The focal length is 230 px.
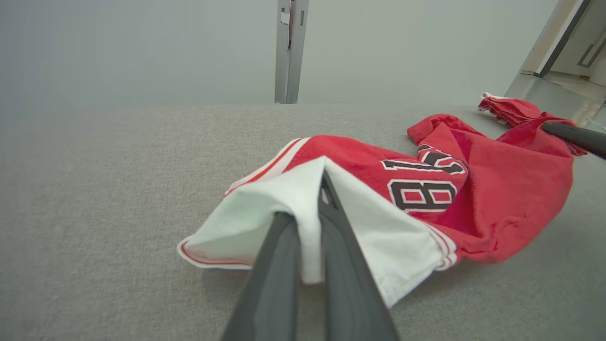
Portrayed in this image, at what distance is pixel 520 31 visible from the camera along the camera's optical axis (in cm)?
81.7

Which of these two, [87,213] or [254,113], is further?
[254,113]

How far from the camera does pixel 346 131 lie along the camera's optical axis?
359mm

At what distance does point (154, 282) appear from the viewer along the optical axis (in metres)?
0.16

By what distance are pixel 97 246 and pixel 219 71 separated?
582mm

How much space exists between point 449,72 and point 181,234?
39.85 inches

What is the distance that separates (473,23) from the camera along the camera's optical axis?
0.76 meters

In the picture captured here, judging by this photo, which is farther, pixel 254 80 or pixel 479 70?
pixel 479 70

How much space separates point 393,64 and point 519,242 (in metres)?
0.73

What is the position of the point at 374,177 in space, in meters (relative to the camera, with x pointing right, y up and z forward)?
(0.051, -0.010, 0.164)

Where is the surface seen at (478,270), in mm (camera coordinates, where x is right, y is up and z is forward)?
(159, -97, 202)

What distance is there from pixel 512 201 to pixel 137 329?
1.010 feet

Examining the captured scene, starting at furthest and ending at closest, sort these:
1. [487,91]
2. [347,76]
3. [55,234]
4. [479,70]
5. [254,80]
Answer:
1. [487,91]
2. [479,70]
3. [347,76]
4. [254,80]
5. [55,234]

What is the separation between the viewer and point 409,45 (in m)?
0.75

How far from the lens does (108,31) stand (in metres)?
0.53

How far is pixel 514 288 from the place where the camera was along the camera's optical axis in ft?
0.64

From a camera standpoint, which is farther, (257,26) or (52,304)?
(257,26)

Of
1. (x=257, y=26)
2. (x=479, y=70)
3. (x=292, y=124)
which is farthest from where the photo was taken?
(x=479, y=70)

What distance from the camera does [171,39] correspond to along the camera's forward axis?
1.887 feet

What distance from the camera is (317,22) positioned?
0.64 m

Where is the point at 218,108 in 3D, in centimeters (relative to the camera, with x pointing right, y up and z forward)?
(-14.4, 9.4, 39.3)

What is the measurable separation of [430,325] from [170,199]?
0.799 ft

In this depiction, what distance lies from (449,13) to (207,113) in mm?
819
